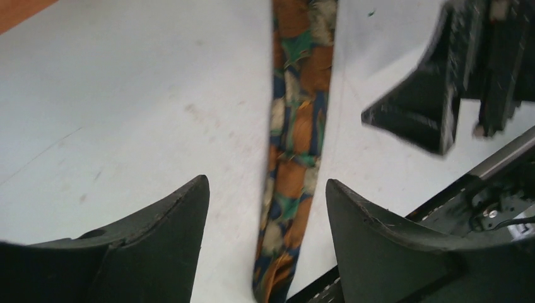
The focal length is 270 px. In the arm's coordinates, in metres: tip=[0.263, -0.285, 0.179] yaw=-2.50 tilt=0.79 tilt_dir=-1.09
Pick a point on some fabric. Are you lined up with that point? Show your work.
Fabric: pixel (303, 17)
Where the gripper would land if lowered vertically: (243, 152)
Offset right in the image ~ 0.068 m
Offset up in the image ~ 0.150 m
Image right, in the arm's axes = (cos(yaw), sin(yaw)) = (cos(-2.50), sin(-2.50)) = (-0.801, -0.598)
Image up, in the arm's axes = (-sin(yaw), cos(yaw)) = (0.598, -0.801)
Move = offset right * image right + offset up * image up = 0.068 * (-0.801, -0.598) + 0.150 * (0.598, -0.801) = (0.035, -0.161) m
New position = tip + move = (0.263, -0.285) + (0.035, -0.161) = (0.298, -0.446) m
Length of the move = sqrt(0.035**2 + (-0.161)**2) = 0.165 m
Lined up (within 0.02 m)? 0.165 >= 0.02, so no
